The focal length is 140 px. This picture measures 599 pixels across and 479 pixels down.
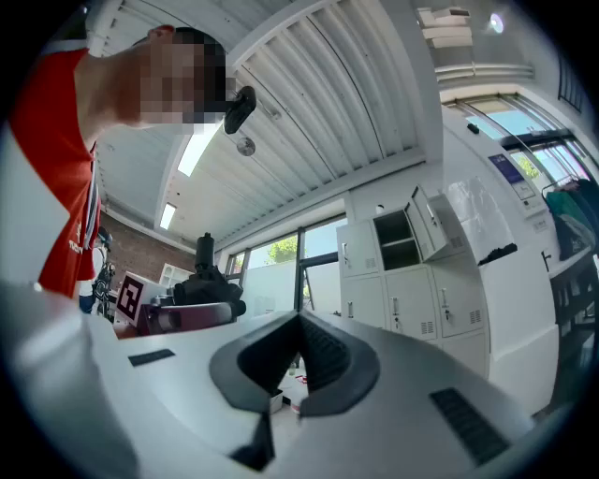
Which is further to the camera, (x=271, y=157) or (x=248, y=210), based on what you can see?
(x=248, y=210)

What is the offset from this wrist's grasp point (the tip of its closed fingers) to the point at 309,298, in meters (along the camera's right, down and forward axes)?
(0.129, 0.825, 1.910)

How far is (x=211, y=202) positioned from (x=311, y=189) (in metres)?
1.917

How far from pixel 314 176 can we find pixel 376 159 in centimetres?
90.1

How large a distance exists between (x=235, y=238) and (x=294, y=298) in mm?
2267

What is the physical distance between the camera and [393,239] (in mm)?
1135

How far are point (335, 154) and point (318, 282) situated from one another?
5.852 ft

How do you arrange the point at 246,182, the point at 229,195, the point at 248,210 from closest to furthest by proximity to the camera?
1. the point at 246,182
2. the point at 229,195
3. the point at 248,210

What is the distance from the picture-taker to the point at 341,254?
1077 mm

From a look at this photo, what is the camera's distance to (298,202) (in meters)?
2.303

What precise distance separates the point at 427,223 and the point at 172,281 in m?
5.065

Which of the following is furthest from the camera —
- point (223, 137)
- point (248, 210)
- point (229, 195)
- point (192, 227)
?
point (192, 227)

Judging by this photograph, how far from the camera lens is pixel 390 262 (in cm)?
111.0

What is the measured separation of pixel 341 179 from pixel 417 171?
1040 millimetres

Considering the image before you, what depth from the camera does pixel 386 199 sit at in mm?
1534

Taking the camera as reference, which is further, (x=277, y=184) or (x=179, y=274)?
(x=179, y=274)

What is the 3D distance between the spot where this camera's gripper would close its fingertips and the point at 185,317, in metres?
0.128

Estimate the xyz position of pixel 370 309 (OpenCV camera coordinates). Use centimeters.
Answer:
(43.4, 43.5, 78.8)

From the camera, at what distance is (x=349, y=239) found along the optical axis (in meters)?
1.090

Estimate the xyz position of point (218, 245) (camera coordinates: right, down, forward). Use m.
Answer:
(-2.507, 0.168, 3.942)

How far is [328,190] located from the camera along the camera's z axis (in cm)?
200.1

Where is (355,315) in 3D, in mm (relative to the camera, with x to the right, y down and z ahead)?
(351, 492, 824)

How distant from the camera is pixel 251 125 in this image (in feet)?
4.330

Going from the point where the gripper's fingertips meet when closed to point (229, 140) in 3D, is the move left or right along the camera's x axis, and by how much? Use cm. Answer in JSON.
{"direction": "left", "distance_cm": 89.4}

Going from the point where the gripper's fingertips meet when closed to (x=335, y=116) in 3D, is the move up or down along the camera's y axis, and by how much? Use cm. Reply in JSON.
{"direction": "up", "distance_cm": 140.9}

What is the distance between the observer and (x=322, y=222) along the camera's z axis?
7.753 ft

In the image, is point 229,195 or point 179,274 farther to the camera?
point 179,274
